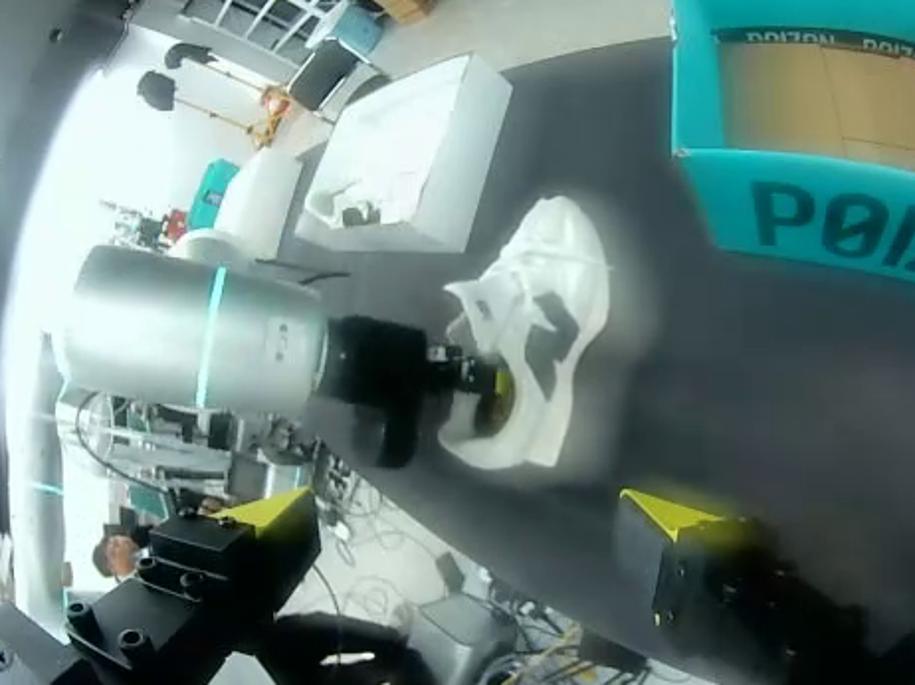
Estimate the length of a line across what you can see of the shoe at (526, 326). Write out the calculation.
True span ≈ 24.7 cm
Edge pixels: (523, 459), (530, 212)
Apparent span = √((530 - 523)² + (459 - 212)²) = 247 px
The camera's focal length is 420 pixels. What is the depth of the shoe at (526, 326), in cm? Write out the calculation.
Distance from the camera = focal length × true span / apparent span = 420 × 24.7 / 247 = 42.0 cm
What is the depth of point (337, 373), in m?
0.280
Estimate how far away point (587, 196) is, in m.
0.449
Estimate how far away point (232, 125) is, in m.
3.470
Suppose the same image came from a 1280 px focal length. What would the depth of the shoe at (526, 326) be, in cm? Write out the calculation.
Distance from the camera = focal length × true span / apparent span = 1280 × 24.7 / 247 = 128.0 cm
